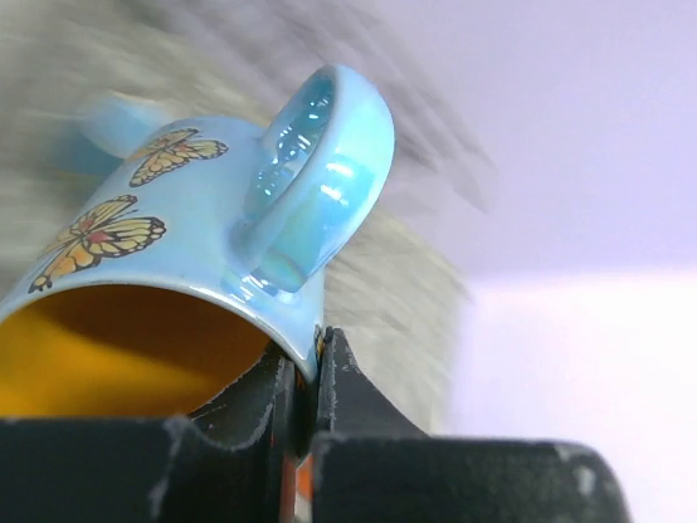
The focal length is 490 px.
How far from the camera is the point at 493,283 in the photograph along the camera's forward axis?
106.1cm

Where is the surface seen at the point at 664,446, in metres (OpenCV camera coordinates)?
(0.533, 0.312, 0.823)

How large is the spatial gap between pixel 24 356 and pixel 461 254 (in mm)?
897

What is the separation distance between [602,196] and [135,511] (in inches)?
29.38

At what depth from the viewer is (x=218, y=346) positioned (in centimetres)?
16.6

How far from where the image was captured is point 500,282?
1.04 m

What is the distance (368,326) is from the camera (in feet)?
2.69

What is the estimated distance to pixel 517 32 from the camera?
0.47m

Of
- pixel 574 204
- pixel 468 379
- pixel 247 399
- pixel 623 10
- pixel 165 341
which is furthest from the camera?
pixel 468 379

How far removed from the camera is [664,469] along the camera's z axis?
0.81m

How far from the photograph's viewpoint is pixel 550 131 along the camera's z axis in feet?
1.92

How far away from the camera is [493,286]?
42.05 inches

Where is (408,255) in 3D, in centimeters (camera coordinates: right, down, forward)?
(11.0, -1.0, 91.7)

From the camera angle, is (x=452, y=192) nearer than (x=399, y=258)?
Yes

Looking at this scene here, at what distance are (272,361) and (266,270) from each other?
20mm

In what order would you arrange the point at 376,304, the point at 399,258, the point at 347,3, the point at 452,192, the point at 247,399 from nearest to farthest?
the point at 247,399 < the point at 347,3 < the point at 452,192 < the point at 376,304 < the point at 399,258

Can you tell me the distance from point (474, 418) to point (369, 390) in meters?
1.04

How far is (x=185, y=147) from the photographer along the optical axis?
0.14 m

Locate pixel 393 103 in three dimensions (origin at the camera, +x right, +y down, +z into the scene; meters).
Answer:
(0.054, -0.193, 0.609)

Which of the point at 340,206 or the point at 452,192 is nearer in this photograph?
the point at 340,206

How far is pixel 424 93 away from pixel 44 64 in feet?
1.29

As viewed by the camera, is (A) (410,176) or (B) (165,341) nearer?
(B) (165,341)

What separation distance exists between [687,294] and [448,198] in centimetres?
49.4
